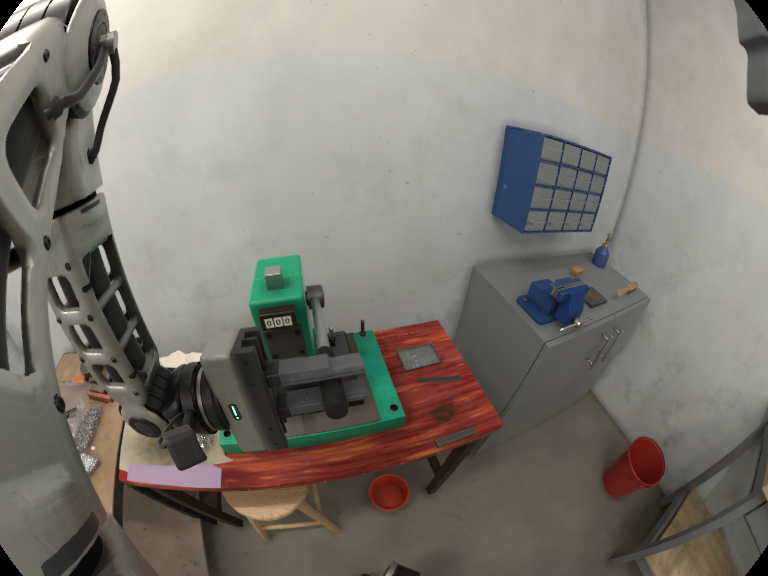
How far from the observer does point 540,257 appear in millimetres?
1060

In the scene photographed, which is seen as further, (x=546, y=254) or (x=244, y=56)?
(x=546, y=254)

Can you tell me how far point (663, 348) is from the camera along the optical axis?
2.884ft

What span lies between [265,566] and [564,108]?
2.049 m

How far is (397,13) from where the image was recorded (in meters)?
0.439

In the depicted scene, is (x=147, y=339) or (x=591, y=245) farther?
(x=591, y=245)

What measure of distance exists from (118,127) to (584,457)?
2250mm

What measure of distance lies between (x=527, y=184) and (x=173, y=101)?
0.938 metres

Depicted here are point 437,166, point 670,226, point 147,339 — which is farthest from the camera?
point 670,226

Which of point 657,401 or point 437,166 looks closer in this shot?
point 437,166

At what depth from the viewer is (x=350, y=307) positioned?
2.998ft

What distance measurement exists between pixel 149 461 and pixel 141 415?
47.7 centimetres

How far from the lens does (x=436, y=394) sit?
2.035ft

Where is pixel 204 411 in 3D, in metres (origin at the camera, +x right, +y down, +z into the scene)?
(-0.148, 0.102, 0.180)

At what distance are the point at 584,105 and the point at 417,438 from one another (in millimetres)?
1220

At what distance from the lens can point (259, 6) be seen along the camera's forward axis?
347 millimetres

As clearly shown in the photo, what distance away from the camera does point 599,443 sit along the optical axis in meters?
1.061

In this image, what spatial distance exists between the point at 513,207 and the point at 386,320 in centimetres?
57.6

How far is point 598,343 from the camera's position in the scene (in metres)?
0.807

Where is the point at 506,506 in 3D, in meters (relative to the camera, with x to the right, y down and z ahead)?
(0.543, 0.969, 0.883)

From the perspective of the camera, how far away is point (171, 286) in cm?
66.9

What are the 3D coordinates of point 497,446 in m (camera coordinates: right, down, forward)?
(0.562, 0.784, 1.146)

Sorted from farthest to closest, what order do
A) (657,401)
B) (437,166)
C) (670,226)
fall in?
1. (657,401)
2. (670,226)
3. (437,166)
